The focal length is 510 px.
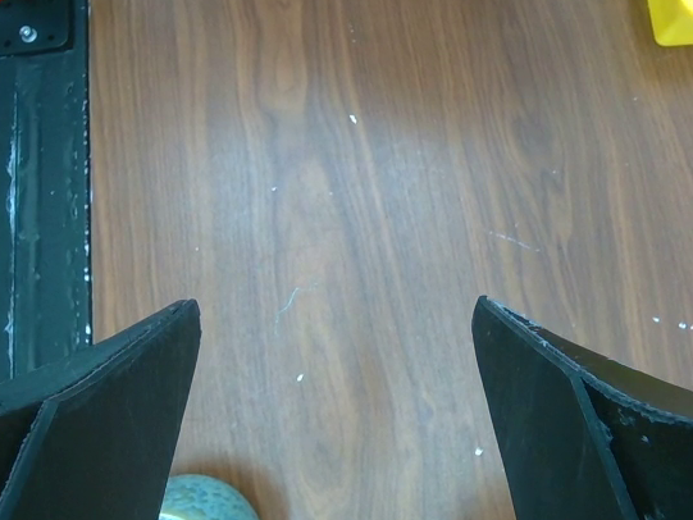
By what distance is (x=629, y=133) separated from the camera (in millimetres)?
405

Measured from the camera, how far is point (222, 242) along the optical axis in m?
0.40

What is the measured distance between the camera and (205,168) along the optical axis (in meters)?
0.42

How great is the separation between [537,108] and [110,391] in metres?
0.41

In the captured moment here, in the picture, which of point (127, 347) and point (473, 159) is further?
point (473, 159)

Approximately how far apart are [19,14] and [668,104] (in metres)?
0.56

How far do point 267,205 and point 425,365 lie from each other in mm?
177

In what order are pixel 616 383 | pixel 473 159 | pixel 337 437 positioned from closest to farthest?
pixel 616 383 < pixel 337 437 < pixel 473 159

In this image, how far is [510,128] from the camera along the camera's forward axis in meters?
0.41

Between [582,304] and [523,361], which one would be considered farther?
[582,304]

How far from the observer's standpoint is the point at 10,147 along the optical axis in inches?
16.61

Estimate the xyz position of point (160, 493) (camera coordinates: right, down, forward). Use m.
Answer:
(-0.044, 0.055, 0.119)

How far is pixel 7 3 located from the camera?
17.38 inches

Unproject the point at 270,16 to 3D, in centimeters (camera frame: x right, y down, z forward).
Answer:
(-6.7, -21.7, 44.0)

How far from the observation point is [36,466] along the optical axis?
0.07m

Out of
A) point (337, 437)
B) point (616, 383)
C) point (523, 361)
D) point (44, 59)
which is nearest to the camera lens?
point (616, 383)

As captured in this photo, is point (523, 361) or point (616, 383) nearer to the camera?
point (616, 383)

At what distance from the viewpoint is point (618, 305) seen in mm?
381

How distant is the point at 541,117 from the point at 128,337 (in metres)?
0.39

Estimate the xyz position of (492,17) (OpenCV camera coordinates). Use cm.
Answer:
(12.6, -21.0, 43.0)

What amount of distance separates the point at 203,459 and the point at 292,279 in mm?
149

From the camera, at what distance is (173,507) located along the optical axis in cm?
29.3

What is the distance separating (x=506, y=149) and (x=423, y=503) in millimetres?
278
